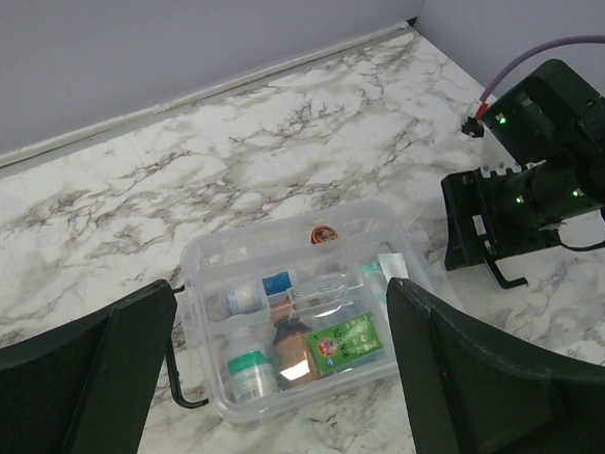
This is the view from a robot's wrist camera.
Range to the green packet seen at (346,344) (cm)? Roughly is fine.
The green packet seen at (346,344) sits about 33 centimetres away.
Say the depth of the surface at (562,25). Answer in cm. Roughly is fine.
63 centimetres.
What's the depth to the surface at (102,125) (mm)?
The camera is 585 millimetres from the surface at (102,125).
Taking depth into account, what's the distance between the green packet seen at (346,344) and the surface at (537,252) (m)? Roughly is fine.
Around 0.37 metres, point to point.
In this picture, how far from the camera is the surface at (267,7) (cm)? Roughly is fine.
It's about 62 centimetres away.
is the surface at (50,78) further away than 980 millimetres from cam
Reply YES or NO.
NO
